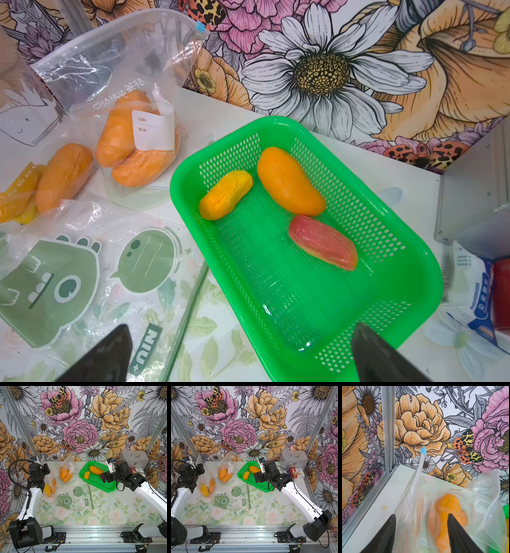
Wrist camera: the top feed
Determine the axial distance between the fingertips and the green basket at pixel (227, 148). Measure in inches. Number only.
13.7
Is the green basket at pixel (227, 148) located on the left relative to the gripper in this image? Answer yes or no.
yes
